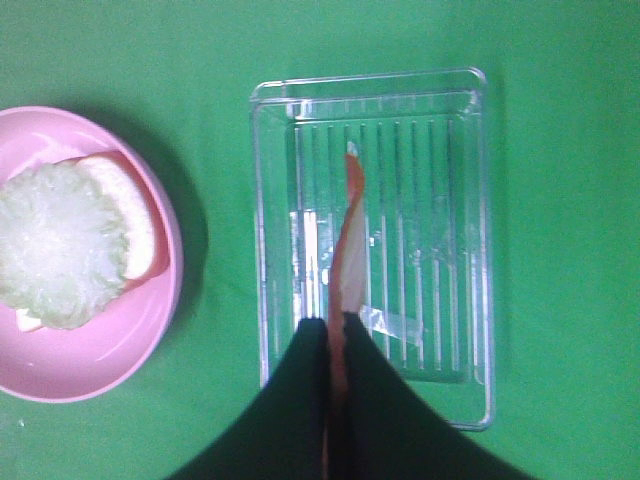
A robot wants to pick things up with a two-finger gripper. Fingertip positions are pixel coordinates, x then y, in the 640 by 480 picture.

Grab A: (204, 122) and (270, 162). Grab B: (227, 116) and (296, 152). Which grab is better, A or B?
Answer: B

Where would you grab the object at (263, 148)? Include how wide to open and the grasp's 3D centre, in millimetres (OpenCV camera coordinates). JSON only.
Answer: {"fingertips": [[222, 119], [336, 102]], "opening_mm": 80, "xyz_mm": [-28, -75, 337]}

